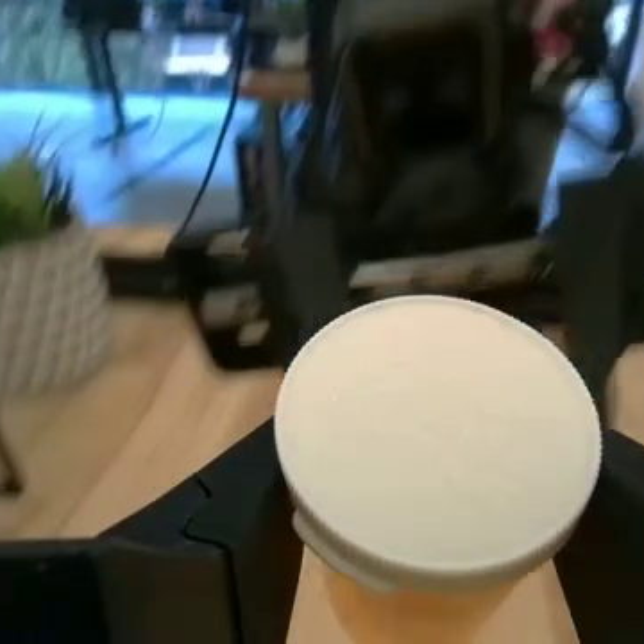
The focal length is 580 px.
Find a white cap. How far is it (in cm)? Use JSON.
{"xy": [440, 440], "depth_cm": 7.8}
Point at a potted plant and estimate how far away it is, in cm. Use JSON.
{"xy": [0, 238], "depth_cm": 41.8}
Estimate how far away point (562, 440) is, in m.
0.08
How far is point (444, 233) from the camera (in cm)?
18.9
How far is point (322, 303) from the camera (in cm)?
16.8
